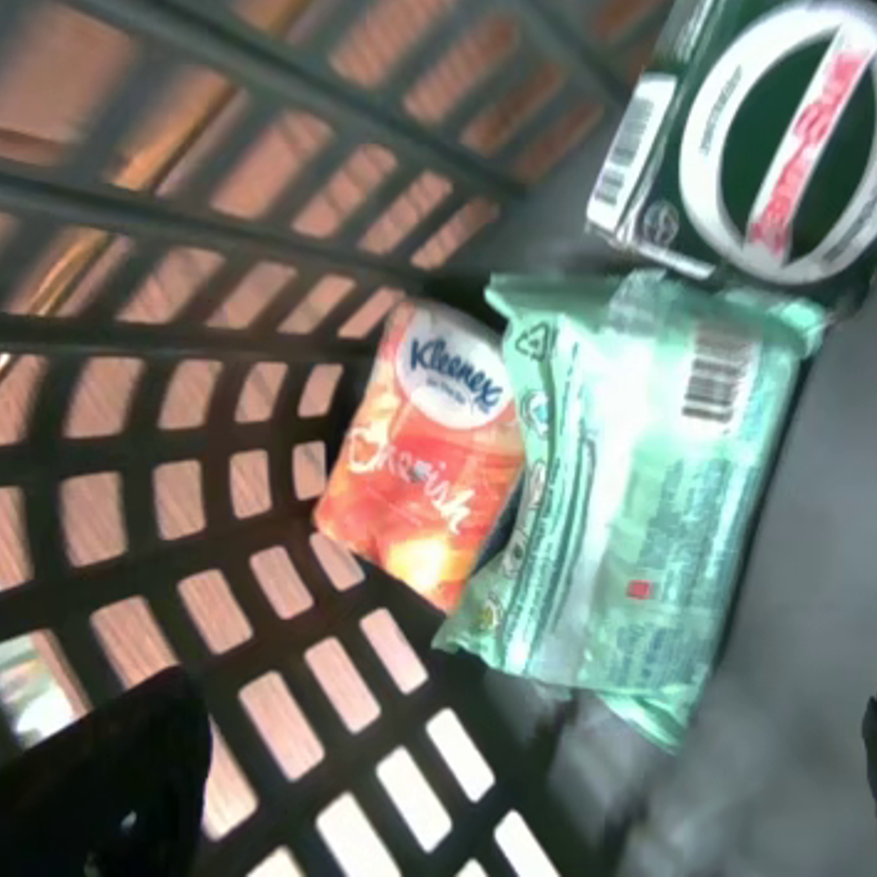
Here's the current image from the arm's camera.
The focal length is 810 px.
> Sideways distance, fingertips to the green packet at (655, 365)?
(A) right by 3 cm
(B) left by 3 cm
(A)
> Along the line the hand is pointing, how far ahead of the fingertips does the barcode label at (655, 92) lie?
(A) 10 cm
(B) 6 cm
(A)
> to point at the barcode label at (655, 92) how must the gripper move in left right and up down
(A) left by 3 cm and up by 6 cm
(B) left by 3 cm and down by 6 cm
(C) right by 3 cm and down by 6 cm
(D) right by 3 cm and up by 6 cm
(D)
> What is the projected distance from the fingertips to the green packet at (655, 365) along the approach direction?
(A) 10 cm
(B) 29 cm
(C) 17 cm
(A)
